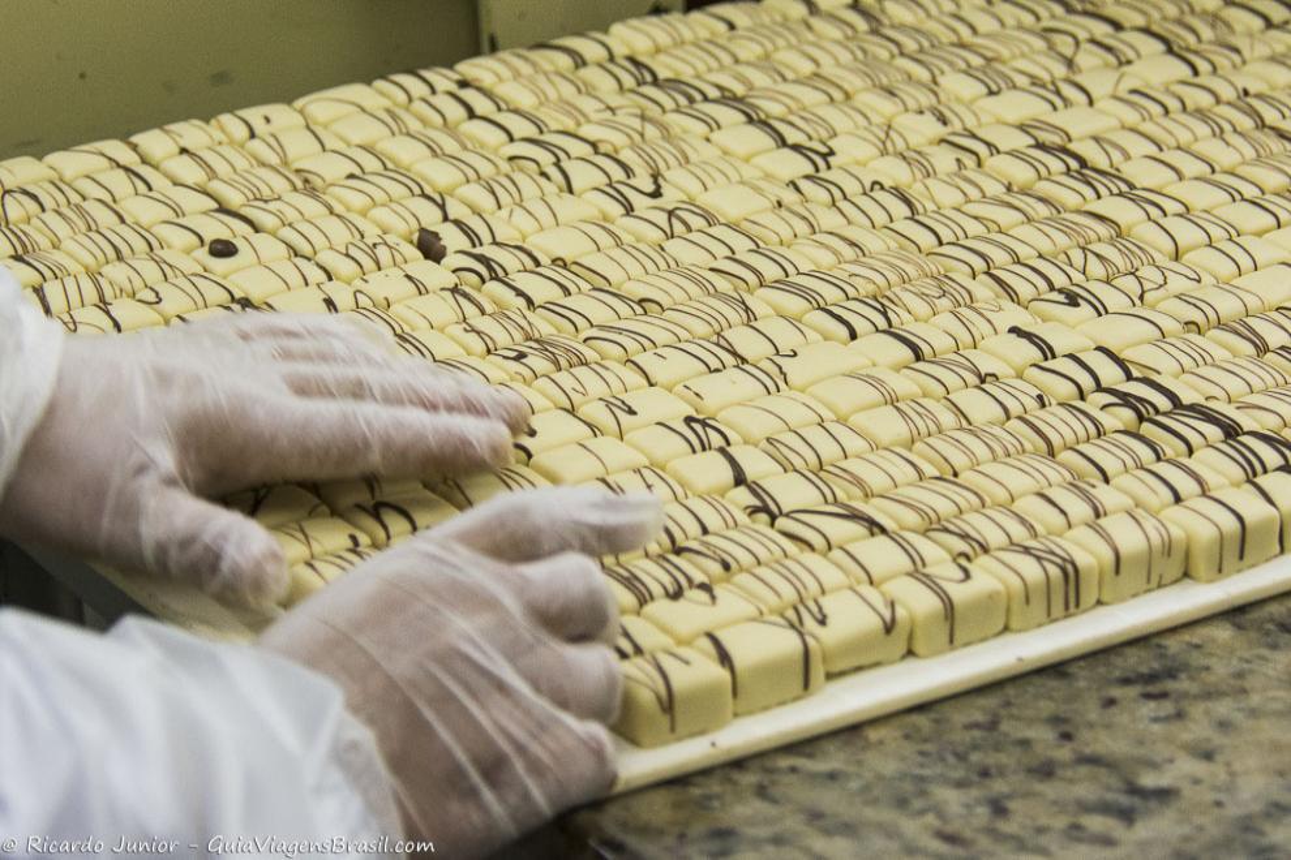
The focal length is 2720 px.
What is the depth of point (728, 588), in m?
0.748
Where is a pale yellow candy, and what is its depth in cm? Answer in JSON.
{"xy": [948, 606], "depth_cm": 73.8}
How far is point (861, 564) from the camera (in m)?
0.755
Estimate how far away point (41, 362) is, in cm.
78.0
